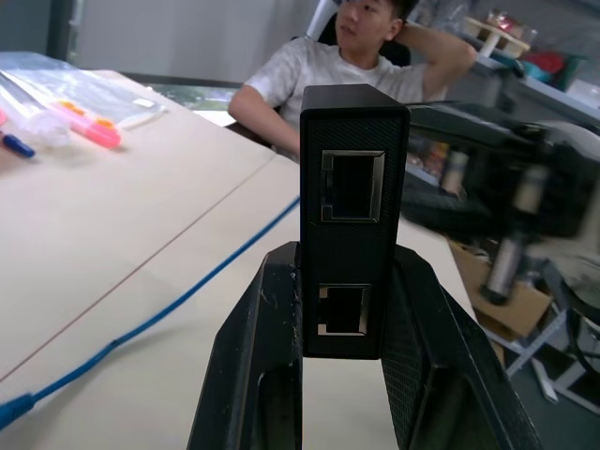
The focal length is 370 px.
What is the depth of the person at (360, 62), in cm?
92.0
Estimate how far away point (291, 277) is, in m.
0.073
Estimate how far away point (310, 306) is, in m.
0.085
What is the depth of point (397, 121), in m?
0.073
